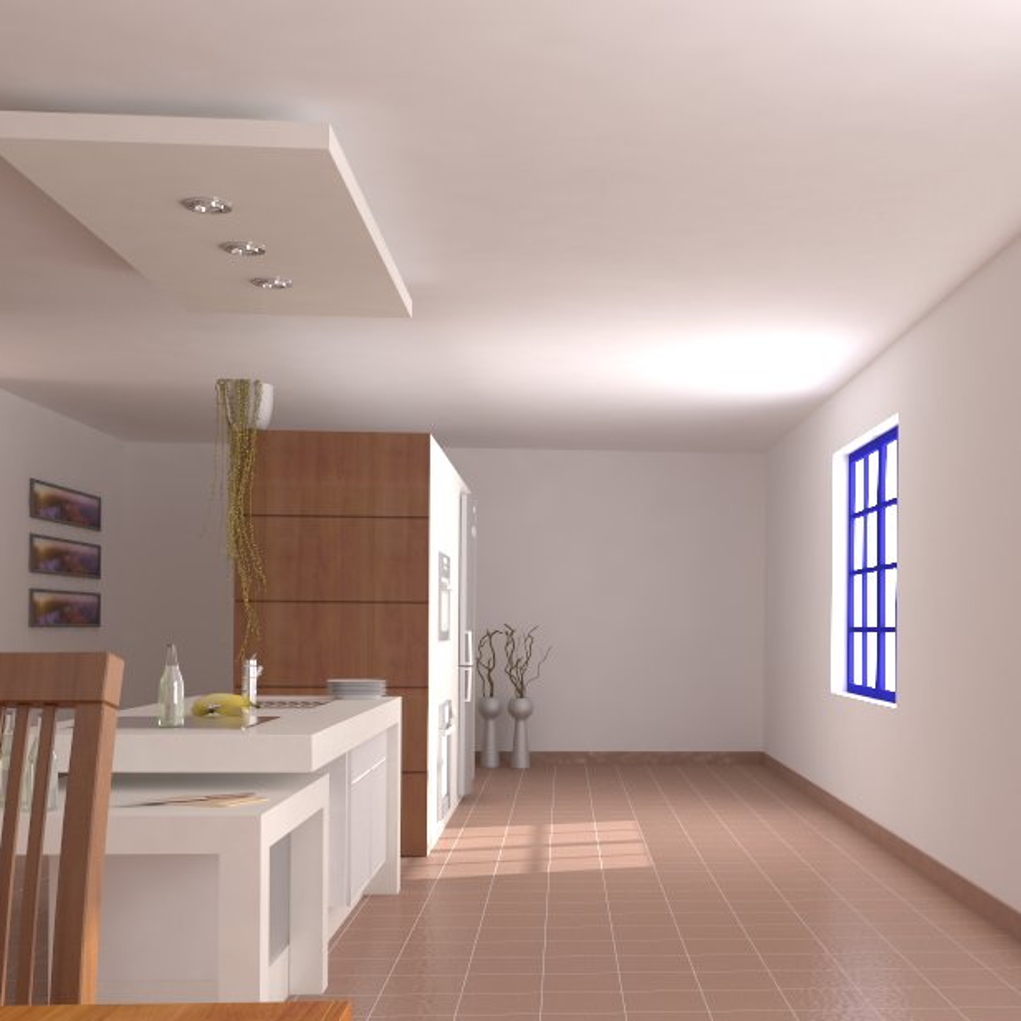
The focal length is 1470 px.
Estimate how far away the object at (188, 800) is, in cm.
365.3
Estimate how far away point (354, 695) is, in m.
5.855
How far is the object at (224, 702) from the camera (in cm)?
471.3
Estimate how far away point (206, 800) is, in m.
3.681
